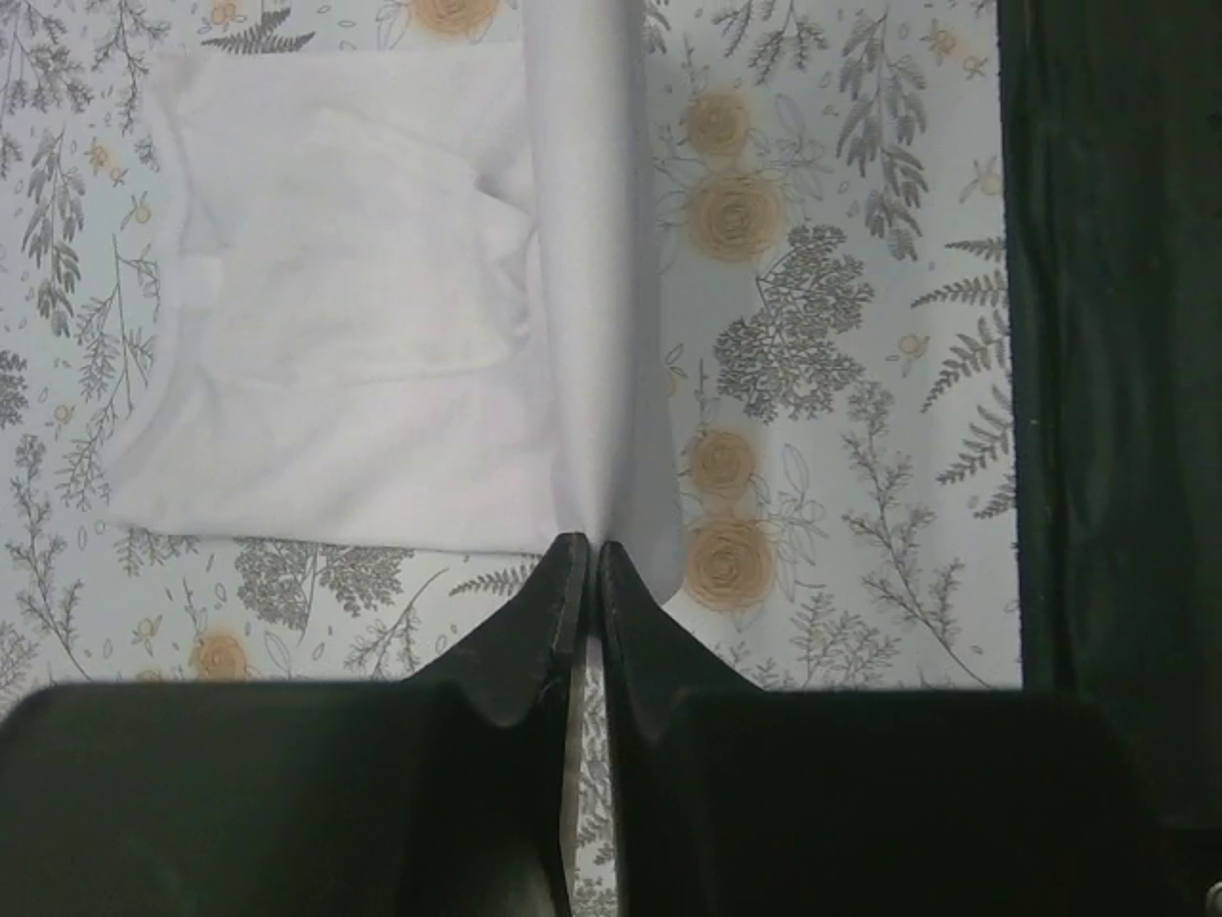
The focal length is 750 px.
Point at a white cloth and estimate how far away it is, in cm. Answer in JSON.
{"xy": [358, 386], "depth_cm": 34.3}
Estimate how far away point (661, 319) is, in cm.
32.1
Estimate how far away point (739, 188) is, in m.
0.319
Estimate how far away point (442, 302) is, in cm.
33.9
